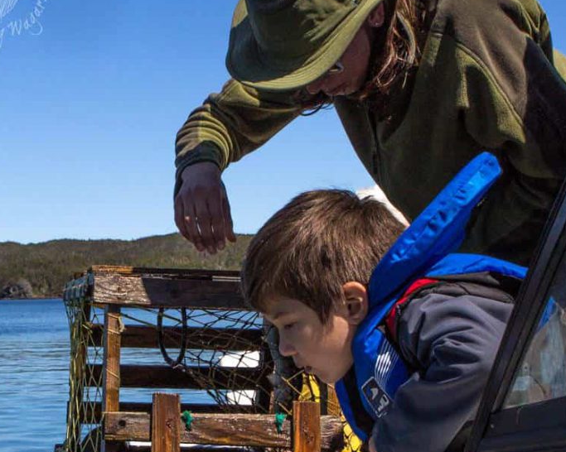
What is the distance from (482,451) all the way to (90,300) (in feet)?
8.17

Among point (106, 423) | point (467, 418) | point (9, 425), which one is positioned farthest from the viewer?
point (9, 425)

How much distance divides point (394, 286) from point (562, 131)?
795 mm

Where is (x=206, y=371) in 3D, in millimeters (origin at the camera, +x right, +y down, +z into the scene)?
(-393, 750, 5189)

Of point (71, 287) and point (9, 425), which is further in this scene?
point (9, 425)

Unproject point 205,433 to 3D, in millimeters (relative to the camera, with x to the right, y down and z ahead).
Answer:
(-291, 784, 3796)

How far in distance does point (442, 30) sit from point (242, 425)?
1.73 meters

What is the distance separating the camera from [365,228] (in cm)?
270

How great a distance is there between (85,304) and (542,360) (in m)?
2.90

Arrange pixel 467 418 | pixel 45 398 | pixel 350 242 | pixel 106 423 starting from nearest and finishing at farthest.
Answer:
pixel 467 418 < pixel 350 242 < pixel 106 423 < pixel 45 398

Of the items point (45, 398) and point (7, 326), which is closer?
point (45, 398)

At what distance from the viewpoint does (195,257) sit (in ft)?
89.6

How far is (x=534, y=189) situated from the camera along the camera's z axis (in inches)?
117

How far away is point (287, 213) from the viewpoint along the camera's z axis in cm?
273

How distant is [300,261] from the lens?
2593mm

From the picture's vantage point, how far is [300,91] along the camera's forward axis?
3.16 metres

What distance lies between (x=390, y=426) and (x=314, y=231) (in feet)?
1.88

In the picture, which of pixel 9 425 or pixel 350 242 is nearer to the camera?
pixel 350 242

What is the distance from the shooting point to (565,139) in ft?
9.45

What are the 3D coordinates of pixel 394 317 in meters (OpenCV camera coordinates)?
(0.27, 0.22, 2.40)

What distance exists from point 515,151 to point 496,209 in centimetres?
22

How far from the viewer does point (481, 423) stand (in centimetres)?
207

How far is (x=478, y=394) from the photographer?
7.10 feet
